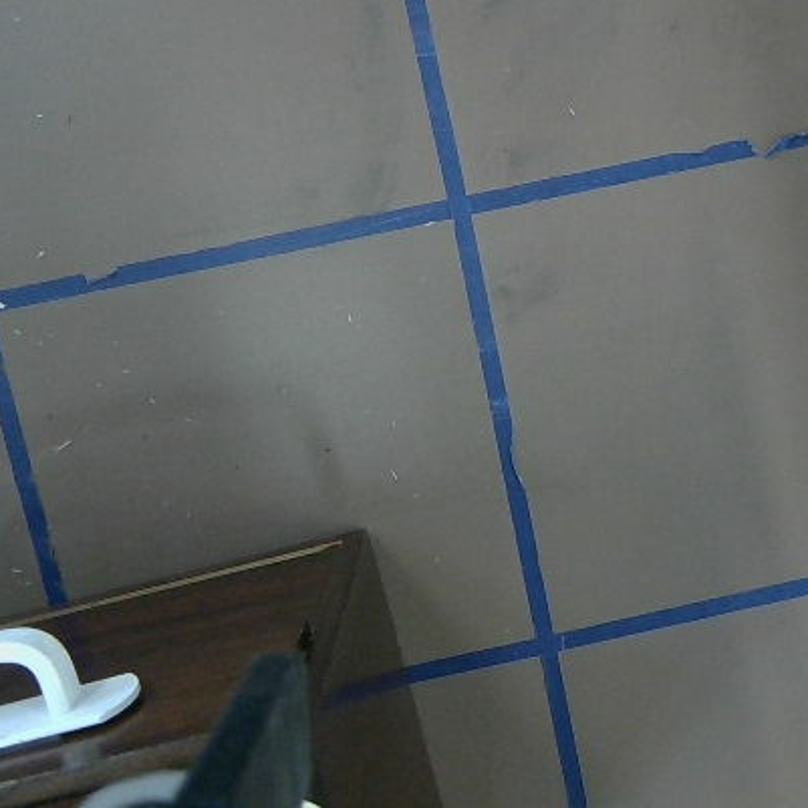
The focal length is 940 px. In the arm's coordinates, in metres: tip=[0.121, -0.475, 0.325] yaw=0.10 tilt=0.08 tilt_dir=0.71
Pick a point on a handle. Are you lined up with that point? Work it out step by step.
Handle: at (69, 706)
Spot straight below the gripper: (500, 403)
Error right in the image ~ -0.170 m
Error up in the image ~ -0.092 m
Image right, in the arm's axes = (cos(yaw), sin(yaw)) = (cos(0.10), sin(0.10)) = (0.995, 0.100)
Image up, in the arm's axes = (-sin(yaw), cos(yaw)) = (-0.100, 0.995)
Move = error right * image right + error up * image up = -0.170 * (0.995, 0.100) + (-0.092) * (-0.100, 0.995) = (-0.160, -0.109) m
Target = tip + move = (0.121, -0.475) + (-0.160, -0.109) = (-0.039, -0.584) m
Distance to move = sqrt((-0.160)**2 + (-0.109)**2) = 0.194 m
Lined up (within 0.02 m)? 0.194 >= 0.02, so no
